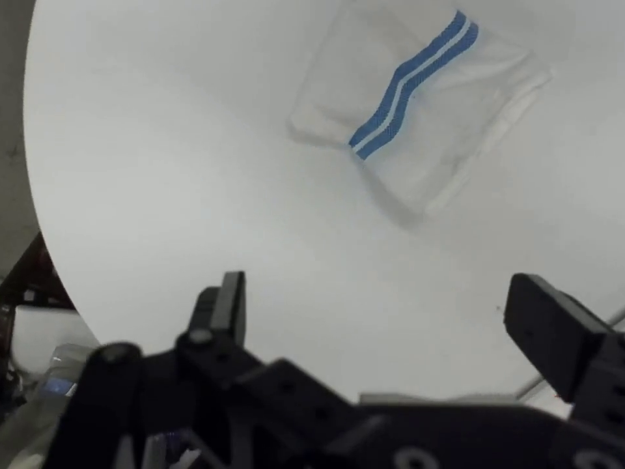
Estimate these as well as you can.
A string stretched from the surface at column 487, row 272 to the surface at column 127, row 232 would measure 37.1 cm.
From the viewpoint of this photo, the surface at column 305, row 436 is 8.1 cm away.
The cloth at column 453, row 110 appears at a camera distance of 40.5 cm.
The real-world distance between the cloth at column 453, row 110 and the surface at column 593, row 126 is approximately 12.5 cm.
